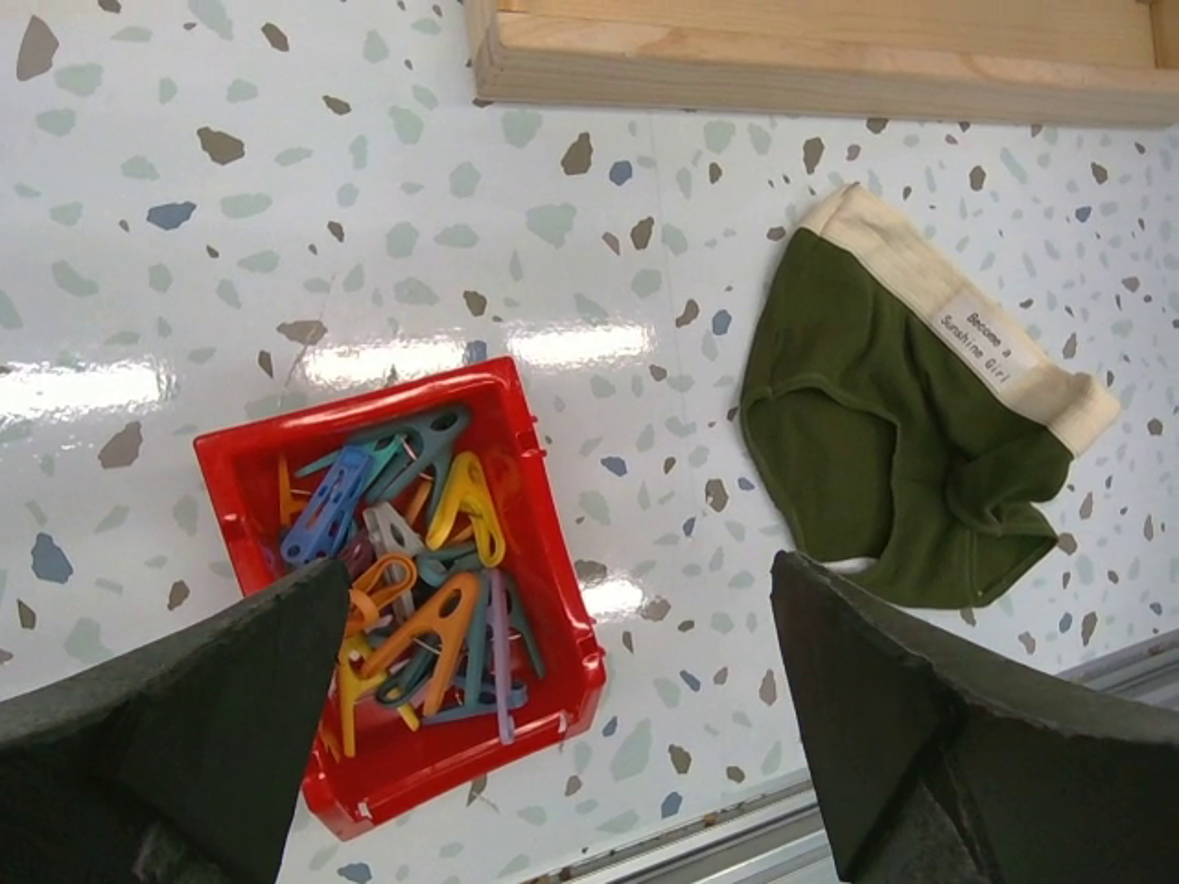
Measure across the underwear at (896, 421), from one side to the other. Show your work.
Actual size ≈ 19.2 cm
Opposite edges: (795, 541), (995, 304)
Size in the image = sqrt((995 - 795)^2 + (541 - 304)^2) = 310 px
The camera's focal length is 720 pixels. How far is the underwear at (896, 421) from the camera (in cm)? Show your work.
Depth = focal length * actual size / size in the image = 720 * 19.2 / 310 = 44.6 cm
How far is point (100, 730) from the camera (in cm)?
7.2
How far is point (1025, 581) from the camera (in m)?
0.51
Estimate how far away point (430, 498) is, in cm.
33.2
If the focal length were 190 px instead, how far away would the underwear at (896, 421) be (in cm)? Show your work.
Depth = focal length * actual size / size in the image = 190 * 19.2 / 310 = 11.8 cm
